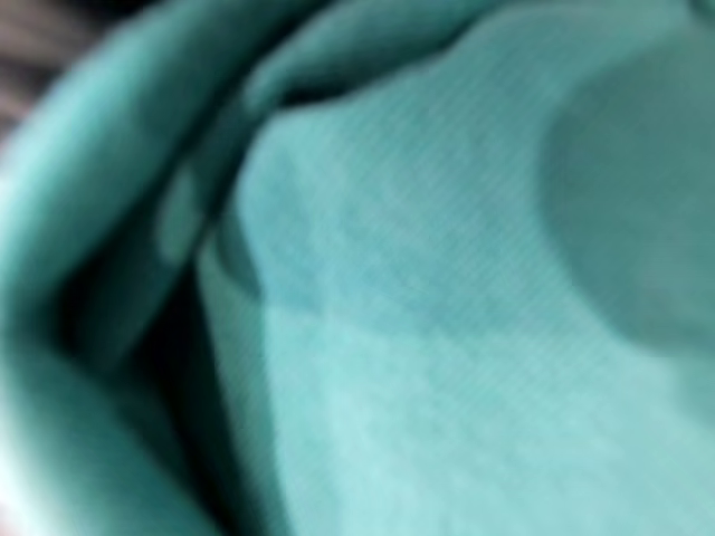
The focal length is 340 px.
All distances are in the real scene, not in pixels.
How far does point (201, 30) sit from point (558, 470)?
0.091m

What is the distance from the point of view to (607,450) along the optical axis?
5.3cm

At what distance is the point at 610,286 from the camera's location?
5.2 centimetres

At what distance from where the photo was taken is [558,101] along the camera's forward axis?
5.3 cm

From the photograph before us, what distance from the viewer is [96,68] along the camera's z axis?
53 millimetres

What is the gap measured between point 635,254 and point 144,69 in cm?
8.3

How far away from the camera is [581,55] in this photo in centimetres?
5.1

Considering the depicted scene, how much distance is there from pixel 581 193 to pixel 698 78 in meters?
0.023

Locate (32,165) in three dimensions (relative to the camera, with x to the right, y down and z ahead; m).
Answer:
(-0.046, -0.017, 0.048)

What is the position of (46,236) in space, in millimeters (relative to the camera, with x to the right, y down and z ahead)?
(-45, -7, 50)

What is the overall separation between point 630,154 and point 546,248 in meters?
0.023

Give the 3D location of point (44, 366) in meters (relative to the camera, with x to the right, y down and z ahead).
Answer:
(-0.044, 0.012, 0.048)

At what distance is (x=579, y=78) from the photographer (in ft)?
0.171

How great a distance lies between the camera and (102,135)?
5.1 centimetres

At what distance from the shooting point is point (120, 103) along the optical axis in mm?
53

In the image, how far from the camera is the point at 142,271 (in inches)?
2.22
